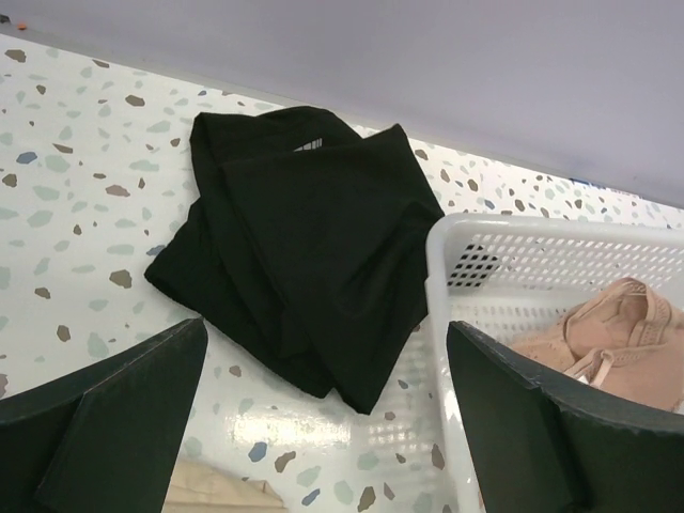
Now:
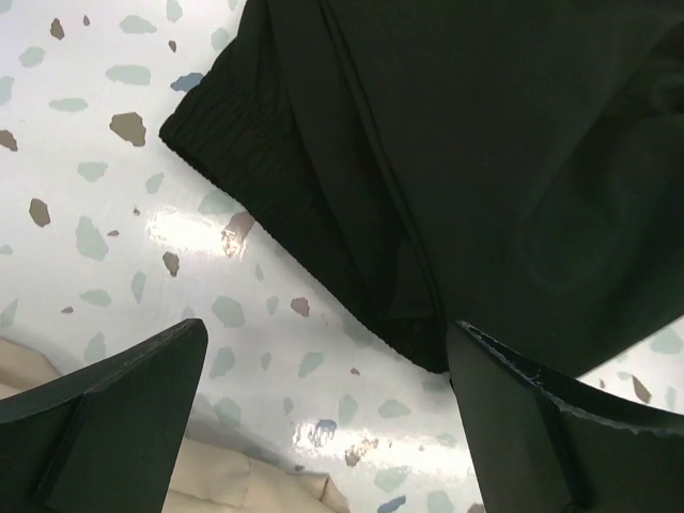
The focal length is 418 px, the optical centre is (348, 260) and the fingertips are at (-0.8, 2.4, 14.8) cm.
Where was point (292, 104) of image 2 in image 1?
[219, 251]
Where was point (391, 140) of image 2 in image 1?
[273, 264]
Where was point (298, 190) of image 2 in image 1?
[226, 296]
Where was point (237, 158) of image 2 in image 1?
[191, 281]
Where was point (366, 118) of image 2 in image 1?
[259, 255]
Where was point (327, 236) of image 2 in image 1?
[247, 319]
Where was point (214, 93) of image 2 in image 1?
[176, 250]
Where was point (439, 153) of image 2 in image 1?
[298, 268]
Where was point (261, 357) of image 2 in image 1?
[213, 406]
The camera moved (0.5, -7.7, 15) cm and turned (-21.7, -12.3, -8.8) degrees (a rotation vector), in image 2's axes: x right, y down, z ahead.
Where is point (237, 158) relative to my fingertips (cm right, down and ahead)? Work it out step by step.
Match in image 1: (191, 281)
Lens distortion: small
With the camera's turn undone = (191, 281) rotated by (21.7, 12.3, 8.8) degrees = (292, 103)
Shift in x = 292 - 237 = 55 px
Pixels from centre = 292 - 348 = -56 px
Depth = (focal length * move right - pixels from centre * move ahead) / shift = (418 * 0.5 - (-56) * 15) / 55 = (209 - (-840)) / 55 = 1049 / 55 = 19.1 cm
Right of the camera = (x - centre x) * depth / focal length = (237 - 348) * 19.1 / 418 = -5.1 cm
Down from the camera = (y - centre y) * depth / focal length = (158 - 260) * 19.1 / 418 = -4.7 cm
From the fingertips = (right, down, depth) - fingertips = (-5.1, -4.7, 19.1) - (-0.8, 2.4, 14.8) = (-4.3, -7.1, 4.3) cm
Between the fingers? no
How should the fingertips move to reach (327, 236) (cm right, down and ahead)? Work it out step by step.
Match in image 1: (247, 319)
Lens distortion: small
With the camera's turn undone = (247, 319) rotated by (21.7, 12.3, 8.8) degrees = (343, 150)
Shift in y = 150 - 236 = -86 px
Pixels from centre = 150 - 260 = -110 px
Depth = (focal length * move down - pixels from centre * move ahead) / shift = (418 * (-7.7) - (-110) * 15) / (-86) = (-3218.6 - (-1650)) / (-86) = -1568.6 / (-86) = 18.2 cm
Right of the camera = (x - centre x) * depth / focal length = (327 - 348) * 18.2 / 418 = -0.9 cm
Down from the camera = (y - centre y) * depth / focal length = (236 - 260) * 18.2 / 418 = -1.0 cm
From the fingertips = (right, down, depth) - fingertips = (-0.9, -1.0, 18.2) - (-0.8, 2.4, 14.8) = (-0.1, -3.4, 3.4) cm
Between the fingers? no
